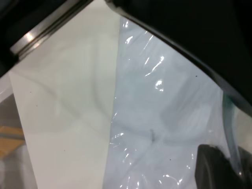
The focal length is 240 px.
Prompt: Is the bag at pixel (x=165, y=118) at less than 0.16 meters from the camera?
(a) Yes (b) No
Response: (b)

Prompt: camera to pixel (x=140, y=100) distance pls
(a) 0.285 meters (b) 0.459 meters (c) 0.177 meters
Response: (a)

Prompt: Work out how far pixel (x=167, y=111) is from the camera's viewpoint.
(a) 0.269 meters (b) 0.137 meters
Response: (a)

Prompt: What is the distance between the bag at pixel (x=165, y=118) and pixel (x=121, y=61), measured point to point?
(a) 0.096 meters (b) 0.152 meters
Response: (a)

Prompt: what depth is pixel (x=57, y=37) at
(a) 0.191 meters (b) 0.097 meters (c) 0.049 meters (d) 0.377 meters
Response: (d)

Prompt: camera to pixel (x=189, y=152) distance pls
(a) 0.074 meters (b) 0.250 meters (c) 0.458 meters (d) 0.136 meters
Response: (b)

